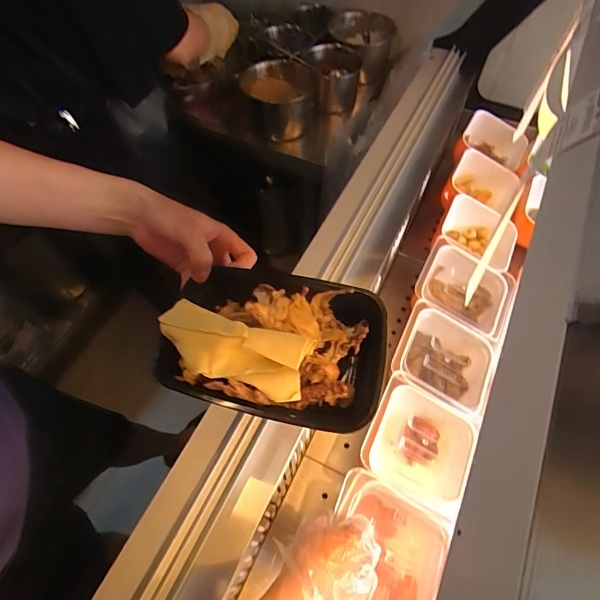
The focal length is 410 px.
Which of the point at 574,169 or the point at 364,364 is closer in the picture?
the point at 574,169

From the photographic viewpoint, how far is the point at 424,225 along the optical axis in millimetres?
1222

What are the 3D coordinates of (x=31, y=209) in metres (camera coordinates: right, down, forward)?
(-0.270, -0.092, 0.410)

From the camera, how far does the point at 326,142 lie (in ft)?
3.374

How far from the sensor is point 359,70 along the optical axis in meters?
1.222

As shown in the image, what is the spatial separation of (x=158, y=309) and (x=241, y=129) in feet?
2.197

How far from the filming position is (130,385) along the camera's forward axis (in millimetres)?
1442

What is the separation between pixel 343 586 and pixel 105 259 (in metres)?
1.186

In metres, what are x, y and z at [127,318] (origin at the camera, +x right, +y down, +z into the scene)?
(-0.588, 0.063, 1.389)

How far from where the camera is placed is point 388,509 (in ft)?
2.017

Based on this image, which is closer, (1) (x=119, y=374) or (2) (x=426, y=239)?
(2) (x=426, y=239)

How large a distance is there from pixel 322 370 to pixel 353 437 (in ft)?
1.250

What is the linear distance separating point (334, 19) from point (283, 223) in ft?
2.239

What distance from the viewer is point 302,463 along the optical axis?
695 millimetres

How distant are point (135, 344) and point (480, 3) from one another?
59.47 inches

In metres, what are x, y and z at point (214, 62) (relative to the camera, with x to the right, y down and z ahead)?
(-0.242, -0.669, 1.147)

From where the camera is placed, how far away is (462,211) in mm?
921

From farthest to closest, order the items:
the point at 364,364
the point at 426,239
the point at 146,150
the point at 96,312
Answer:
the point at 96,312 > the point at 426,239 > the point at 146,150 > the point at 364,364

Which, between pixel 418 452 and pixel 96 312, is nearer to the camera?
pixel 418 452

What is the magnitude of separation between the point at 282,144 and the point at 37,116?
542mm

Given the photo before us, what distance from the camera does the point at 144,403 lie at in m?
1.457

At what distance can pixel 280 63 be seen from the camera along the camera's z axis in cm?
103.1

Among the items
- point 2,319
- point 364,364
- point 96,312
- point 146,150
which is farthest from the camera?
point 96,312
